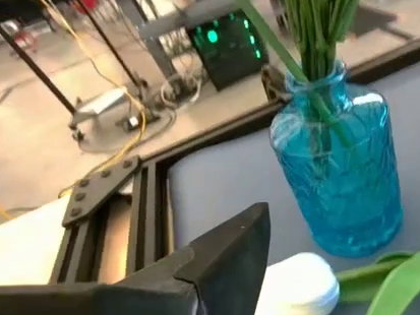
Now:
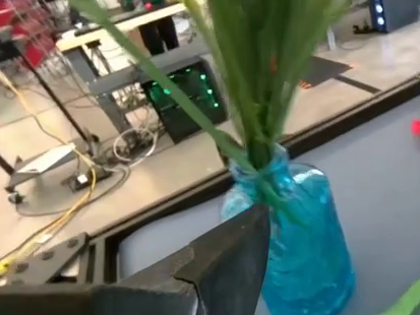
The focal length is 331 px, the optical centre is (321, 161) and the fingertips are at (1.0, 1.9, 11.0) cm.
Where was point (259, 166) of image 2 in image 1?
[315, 78]
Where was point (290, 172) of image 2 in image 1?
[346, 91]
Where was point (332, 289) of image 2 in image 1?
[381, 220]
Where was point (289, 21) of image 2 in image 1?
out of view
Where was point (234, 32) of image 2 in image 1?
out of view
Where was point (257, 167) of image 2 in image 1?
[312, 78]
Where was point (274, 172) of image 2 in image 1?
[330, 84]
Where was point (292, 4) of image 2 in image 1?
out of view
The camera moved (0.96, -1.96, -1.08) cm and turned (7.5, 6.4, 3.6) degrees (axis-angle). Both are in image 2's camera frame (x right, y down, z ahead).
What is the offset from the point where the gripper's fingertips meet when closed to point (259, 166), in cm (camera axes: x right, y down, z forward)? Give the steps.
In image 1: (315, 78)
Lens distortion: small
Without the rotation = (315, 78) rotated by (-7.5, -6.4, -3.6) degrees = (275, 124)
Shift in y = 124 - 166 = -42 px
Pixels from centre = 124 - 161 = -37 px
Depth = (focal length · move down - pixels from centre · move ahead) / shift = (331 · (-1.96) - (-37) · (-1.08)) / (-42) = (-648.76 - 39.96) / (-42) = -688.72 / (-42) = 16.4 cm
Right of the camera = (x - centre x) · depth / focal length = (259 - 321) · 16.4 / 331 = -3.1 cm
Down from the camera = (y - centre y) · depth / focal length = (166 - 161) · 16.4 / 331 = 0.2 cm
Offset = (right, down, depth) - fingertips = (-3.1, 0.2, 16.4) - (1.0, 1.9, 11.0) = (-4.1, -1.7, 5.4) cm
Between the fingers? no
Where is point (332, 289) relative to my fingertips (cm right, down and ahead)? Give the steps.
In image 1: (381, 220)
Lens distortion: small
Without the rotation = (381, 220) rotated by (-7.5, -6.4, -3.6) degrees = (350, 262)
Shift in y = 262 - 289 = -27 px
Pixels from centre = 262 - 161 = 101 px
Depth = (focal length · move down - pixels from centre · move ahead) / shift = (331 · (-1.96) - 101 · (-1.08)) / (-27) = (-648.76 - (-109.08)) / (-27) = -539.68 / (-27) = 20.0 cm
Right of the camera = (x - centre x) · depth / focal length = (332 - 321) · 20.0 / 331 = 0.7 cm
Down from the camera = (y - centre y) · depth / focal length = (289 - 161) · 20.0 / 331 = 7.7 cm
Offset = (right, down, depth) - fingertips = (0.7, 7.7, 20.0) - (1.0, 1.9, 11.0) = (-0.3, 5.8, 9.0) cm
Between the fingers? no
